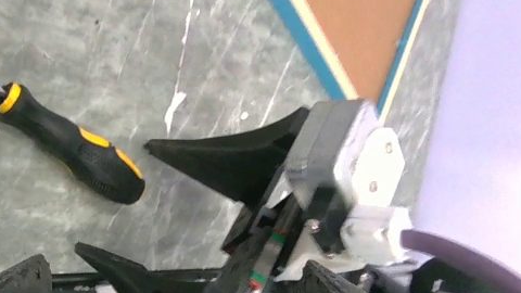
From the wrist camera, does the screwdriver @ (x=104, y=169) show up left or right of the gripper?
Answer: Pretty sure it's left.
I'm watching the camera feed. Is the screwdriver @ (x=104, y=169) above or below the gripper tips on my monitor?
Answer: In the image, the screwdriver @ (x=104, y=169) is above the gripper tips.
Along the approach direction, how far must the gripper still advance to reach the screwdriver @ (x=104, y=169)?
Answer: Around 11.0 cm forward.
